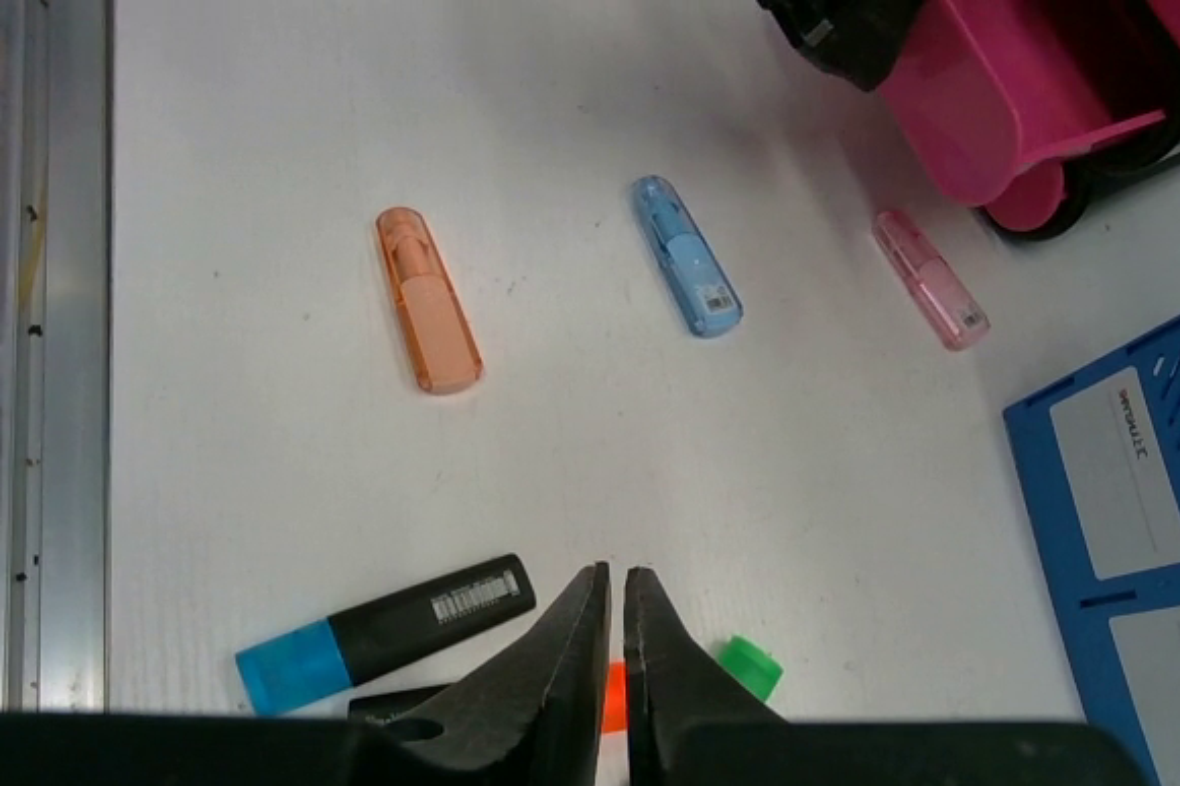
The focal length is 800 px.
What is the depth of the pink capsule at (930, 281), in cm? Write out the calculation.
Physical size ≈ 8.6 cm
Opposite edges: (881, 211), (973, 342)
Size in pixels = √((973 − 881)² + (342 − 211)²) = 160 px
Distance from the camera = focal length × physical size ÷ size in pixels = 800 × 8.6 ÷ 160 = 43.0 cm
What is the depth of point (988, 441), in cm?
41.2
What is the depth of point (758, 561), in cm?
35.3
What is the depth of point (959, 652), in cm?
37.1
